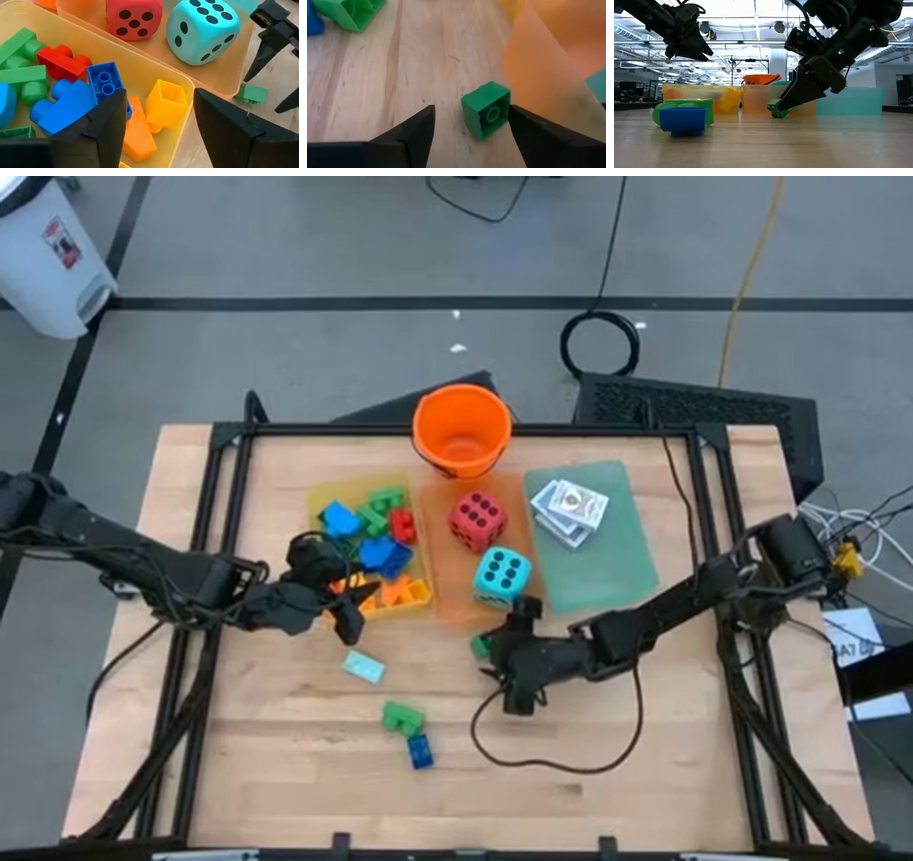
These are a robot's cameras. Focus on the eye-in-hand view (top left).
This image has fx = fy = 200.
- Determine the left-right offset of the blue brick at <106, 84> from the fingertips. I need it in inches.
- 1.8 in left.
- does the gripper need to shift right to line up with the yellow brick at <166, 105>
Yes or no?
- Yes.
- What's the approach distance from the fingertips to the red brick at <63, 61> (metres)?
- 0.132 m.
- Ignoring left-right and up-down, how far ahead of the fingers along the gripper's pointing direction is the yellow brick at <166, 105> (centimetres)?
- 7.4 cm.
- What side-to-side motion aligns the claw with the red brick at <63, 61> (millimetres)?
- 106 mm left.
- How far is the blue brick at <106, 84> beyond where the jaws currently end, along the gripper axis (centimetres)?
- 9.2 cm.
